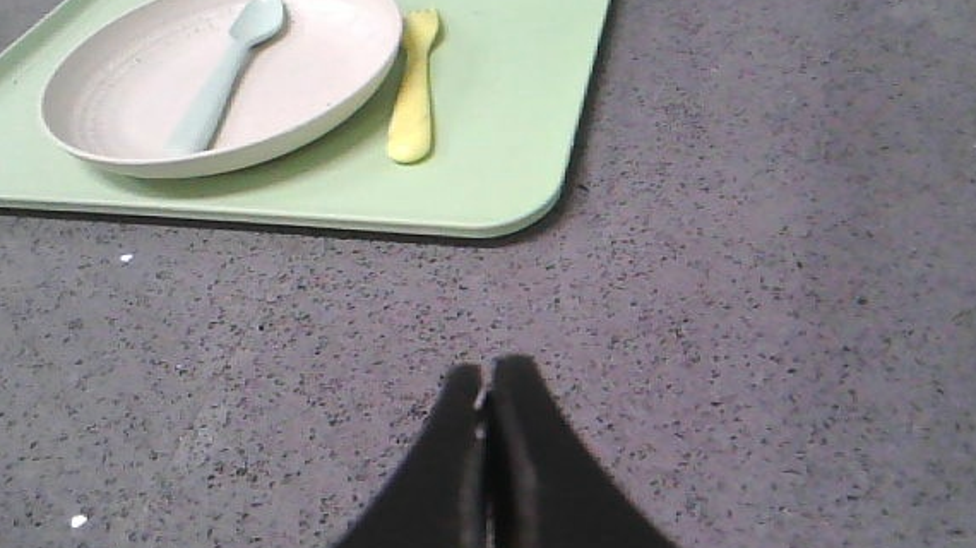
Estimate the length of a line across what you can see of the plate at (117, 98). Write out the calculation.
Real size ≈ 19.3 cm
Edge pixels: (44, 128), (402, 21)
Size in the image = √((402 − 44)² + (128 − 21)²) = 374 px
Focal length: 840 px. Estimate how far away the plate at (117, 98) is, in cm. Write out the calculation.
Distance = focal length × real size ÷ size in the image = 840 × 19.3 ÷ 374 = 43.3 cm
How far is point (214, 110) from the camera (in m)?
0.450
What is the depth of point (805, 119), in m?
0.400
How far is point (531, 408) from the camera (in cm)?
9.7
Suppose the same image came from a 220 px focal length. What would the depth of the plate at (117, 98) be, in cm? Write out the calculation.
Distance = focal length × real size ÷ size in the image = 220 × 19.3 ÷ 374 = 11.4 cm
